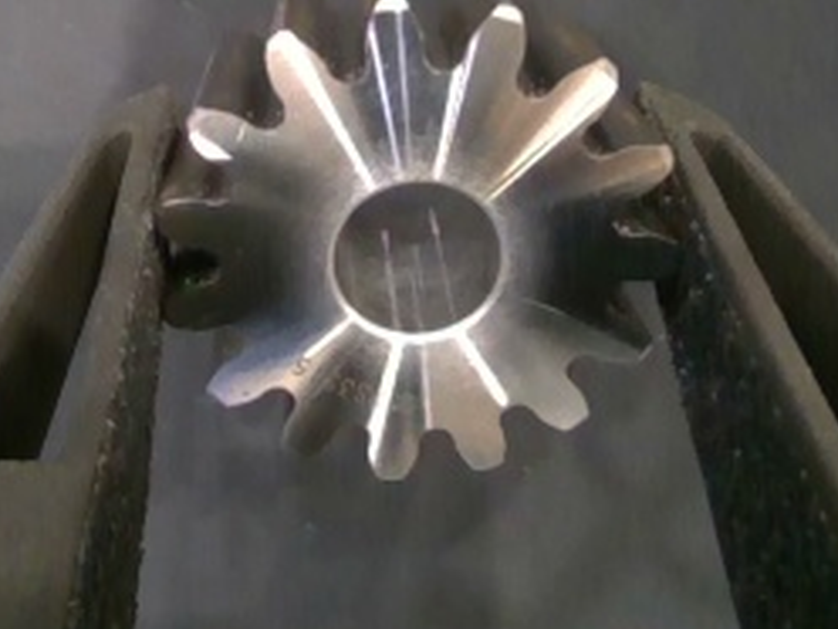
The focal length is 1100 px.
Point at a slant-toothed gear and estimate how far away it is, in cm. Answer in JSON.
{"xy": [407, 235], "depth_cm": 10.3}
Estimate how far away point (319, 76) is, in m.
0.099
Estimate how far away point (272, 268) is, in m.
0.104
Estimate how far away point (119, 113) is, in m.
0.115
